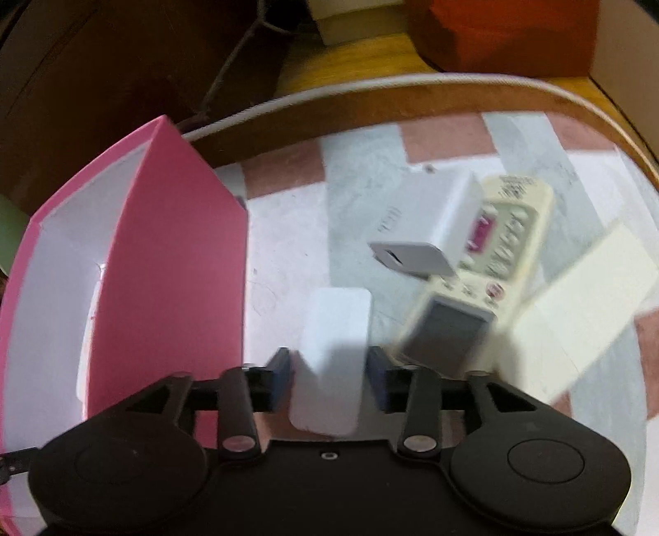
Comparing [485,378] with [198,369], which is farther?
[198,369]

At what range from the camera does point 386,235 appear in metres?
0.159

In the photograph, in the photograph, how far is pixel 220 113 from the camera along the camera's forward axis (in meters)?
0.212

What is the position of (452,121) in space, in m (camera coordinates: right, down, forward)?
(0.097, -0.128, 0.202)

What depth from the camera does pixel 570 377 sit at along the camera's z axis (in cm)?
11.3

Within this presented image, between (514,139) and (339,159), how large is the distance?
0.461 feet

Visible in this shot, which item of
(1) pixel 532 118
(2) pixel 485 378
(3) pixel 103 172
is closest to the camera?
(2) pixel 485 378

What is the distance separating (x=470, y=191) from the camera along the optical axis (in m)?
0.145

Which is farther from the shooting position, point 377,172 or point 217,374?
point 377,172

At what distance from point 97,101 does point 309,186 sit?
0.195 metres

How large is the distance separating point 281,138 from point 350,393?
0.623 ft

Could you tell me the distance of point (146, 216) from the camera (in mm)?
121

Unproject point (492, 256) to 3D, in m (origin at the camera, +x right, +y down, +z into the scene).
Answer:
(0.084, -0.015, 0.140)

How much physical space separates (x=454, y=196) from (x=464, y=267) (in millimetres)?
36

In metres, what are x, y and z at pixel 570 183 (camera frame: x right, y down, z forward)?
(0.176, -0.074, 0.163)

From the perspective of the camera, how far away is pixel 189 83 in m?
0.176

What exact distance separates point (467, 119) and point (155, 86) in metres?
0.238

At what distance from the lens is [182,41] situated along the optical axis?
0.518 ft

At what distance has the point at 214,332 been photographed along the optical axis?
0.533 ft

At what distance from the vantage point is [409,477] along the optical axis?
4.9cm

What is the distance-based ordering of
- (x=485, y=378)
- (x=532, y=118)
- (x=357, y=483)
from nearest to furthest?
(x=357, y=483) → (x=485, y=378) → (x=532, y=118)

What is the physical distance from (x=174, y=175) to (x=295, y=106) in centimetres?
11.1

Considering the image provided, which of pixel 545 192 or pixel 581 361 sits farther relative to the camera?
pixel 545 192
